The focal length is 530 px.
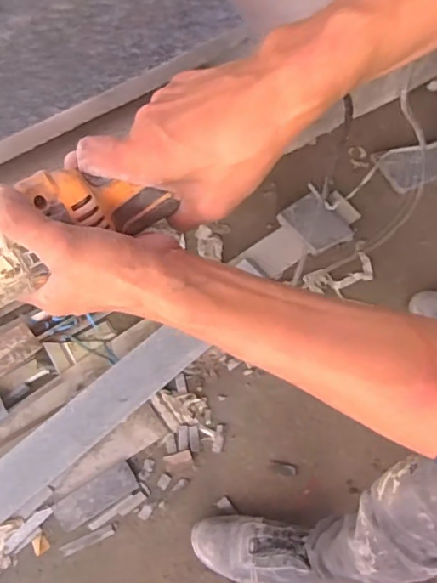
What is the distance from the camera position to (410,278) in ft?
4.306

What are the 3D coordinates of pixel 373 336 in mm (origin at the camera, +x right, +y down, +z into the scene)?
(91, 29, 324)

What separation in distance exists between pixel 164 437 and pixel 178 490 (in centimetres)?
11.5

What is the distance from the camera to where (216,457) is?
42.47 inches

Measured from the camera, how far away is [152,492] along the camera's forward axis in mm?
1035

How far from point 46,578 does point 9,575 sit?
0.073 metres

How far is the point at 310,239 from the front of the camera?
132.7cm

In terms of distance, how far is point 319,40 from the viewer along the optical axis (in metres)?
0.326

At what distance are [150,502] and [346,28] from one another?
3.056 feet

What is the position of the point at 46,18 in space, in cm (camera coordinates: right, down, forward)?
(-14.0, -21.5, 45.0)

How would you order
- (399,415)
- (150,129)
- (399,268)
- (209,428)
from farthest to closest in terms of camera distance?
(399,268) > (209,428) > (150,129) > (399,415)

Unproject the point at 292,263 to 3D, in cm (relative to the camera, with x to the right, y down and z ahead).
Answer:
(17.1, -5.7, 129.8)

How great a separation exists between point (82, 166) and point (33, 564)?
0.895 metres

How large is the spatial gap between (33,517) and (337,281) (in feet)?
2.811

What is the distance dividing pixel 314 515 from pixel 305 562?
0.592ft

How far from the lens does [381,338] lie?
1.060 feet

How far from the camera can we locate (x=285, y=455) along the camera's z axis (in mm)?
1093

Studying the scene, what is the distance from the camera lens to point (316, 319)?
33.2 centimetres

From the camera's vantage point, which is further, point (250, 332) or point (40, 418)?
point (40, 418)

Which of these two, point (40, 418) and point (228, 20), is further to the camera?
point (40, 418)

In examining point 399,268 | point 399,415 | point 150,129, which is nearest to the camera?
point 399,415

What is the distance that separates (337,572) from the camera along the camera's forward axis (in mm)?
784

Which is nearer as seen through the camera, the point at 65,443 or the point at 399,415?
the point at 399,415
